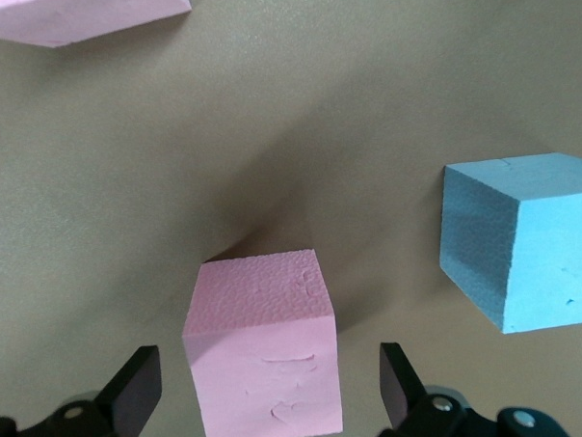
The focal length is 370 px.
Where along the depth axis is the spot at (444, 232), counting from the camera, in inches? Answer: I'd estimate 7.6 inches.
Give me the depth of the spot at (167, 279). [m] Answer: 0.194 metres or so.
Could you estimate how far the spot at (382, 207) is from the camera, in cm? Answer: Depth: 19.0 centimetres.
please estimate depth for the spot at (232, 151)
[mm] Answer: 174 millimetres from the camera.
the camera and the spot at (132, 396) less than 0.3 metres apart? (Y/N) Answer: Y
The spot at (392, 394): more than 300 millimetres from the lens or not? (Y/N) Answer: N
